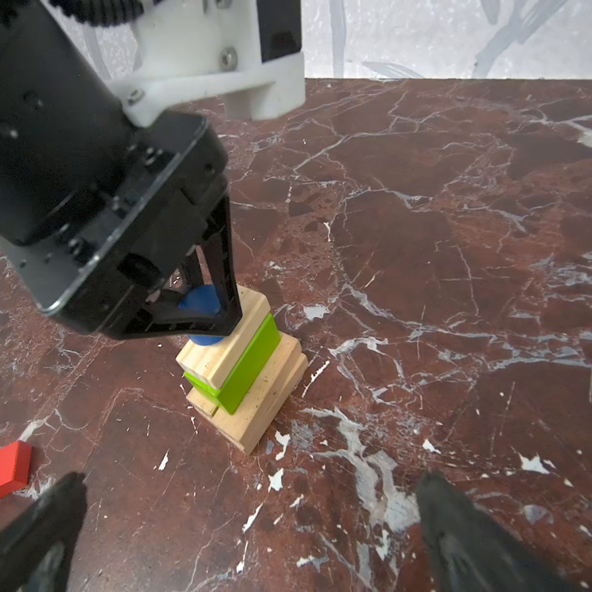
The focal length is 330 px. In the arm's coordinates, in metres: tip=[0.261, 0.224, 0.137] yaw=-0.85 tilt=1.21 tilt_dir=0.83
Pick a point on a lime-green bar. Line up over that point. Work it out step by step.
Lime-green bar: at (251, 366)
Where the gripper would land: (310, 548)
Offset right in the image ≈ -0.020 m
Offset up in the image ≈ 0.087 m
Image right, in the arm's axes = (cos(yaw), sin(yaw)) = (cos(-0.85), sin(-0.85)) = (0.660, -0.751)
Image up, in the arm's axes = (-sin(yaw), cos(yaw)) = (0.751, 0.660)
Move = offset right × image right + offset up × image up = -0.020 × (0.660, -0.751) + 0.087 × (0.751, 0.660) = (0.052, 0.072) m
Goal = tip + move = (0.261, 0.224) + (0.052, 0.072) = (0.313, 0.296) m
Distance to move = √(0.052² + 0.072²) = 0.089 m
Already lined up (within 0.02 m)? 0.089 ≥ 0.02, so no
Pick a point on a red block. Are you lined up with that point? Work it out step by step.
Red block: at (7, 469)
Where the gripper would land: (310, 548)
Offset right in the image ≈ -0.224 m
Offset up in the image ≈ 0.054 m
Image right, in the arm's axes = (cos(yaw), sin(yaw)) = (cos(-0.85), sin(-0.85)) = (0.660, -0.751)
Image up, in the arm's axes = (-sin(yaw), cos(yaw)) = (0.751, 0.660)
Move = offset right × image right + offset up × image up = -0.224 × (0.660, -0.751) + 0.054 × (0.751, 0.660) = (-0.107, 0.204) m
Goal = tip + move = (0.261, 0.224) + (-0.107, 0.204) = (0.154, 0.428) m
Distance to move = √((-0.107)² + 0.204²) = 0.230 m
Lined up (within 0.02 m)? 0.230 ≥ 0.02, so no
